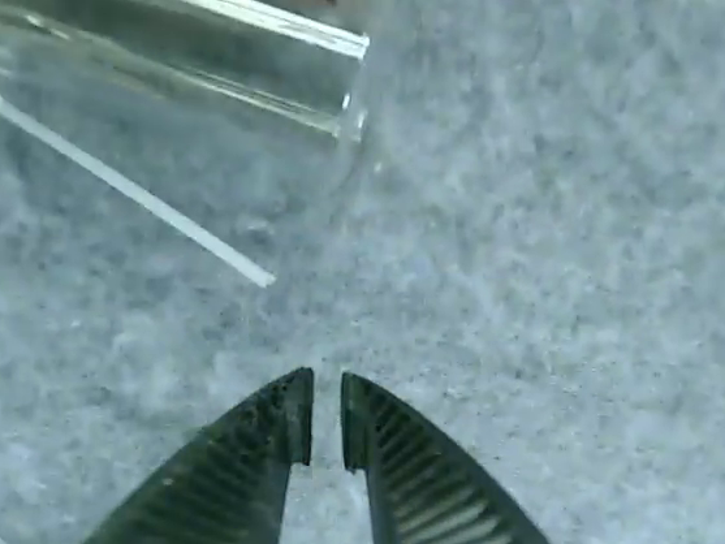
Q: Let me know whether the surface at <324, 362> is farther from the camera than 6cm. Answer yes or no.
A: Yes
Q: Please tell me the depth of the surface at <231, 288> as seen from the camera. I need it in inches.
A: 5.9
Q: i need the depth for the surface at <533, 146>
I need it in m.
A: 0.151
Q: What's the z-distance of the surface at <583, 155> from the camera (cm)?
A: 15.2
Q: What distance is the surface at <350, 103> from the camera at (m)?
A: 0.151
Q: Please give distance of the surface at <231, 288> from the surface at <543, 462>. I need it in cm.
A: 9.4
